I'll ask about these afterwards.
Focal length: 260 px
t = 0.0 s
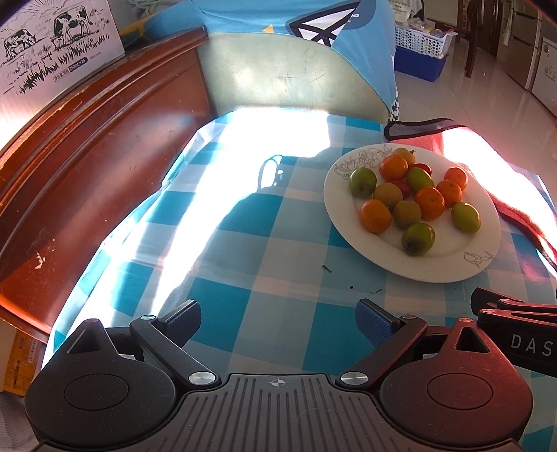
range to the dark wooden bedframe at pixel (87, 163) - 21 cm.
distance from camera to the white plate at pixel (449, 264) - 19 cm.
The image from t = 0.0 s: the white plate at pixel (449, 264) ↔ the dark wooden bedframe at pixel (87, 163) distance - 37 cm.
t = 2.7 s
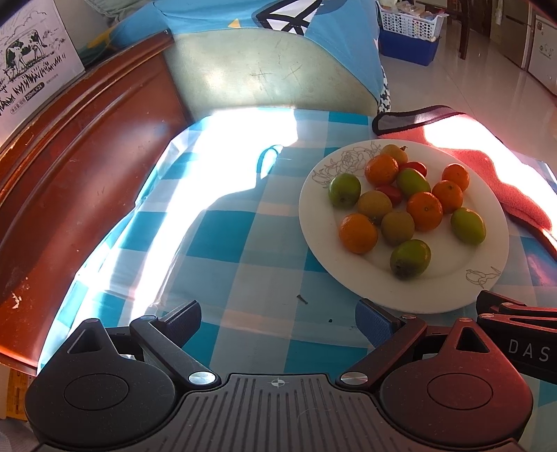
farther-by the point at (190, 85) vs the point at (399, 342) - 28 cm.
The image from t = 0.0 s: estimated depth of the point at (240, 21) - 29 cm.
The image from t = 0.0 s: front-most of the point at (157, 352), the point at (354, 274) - The point at (157, 352).
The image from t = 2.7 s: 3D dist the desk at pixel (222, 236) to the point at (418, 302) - 18 cm.
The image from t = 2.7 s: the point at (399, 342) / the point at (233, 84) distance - 40 cm.
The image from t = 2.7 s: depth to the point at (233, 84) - 34 cm.
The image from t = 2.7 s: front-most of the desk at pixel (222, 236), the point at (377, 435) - The point at (377, 435).
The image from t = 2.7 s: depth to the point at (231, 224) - 25 cm.
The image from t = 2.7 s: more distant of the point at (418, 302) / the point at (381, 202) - The point at (381, 202).
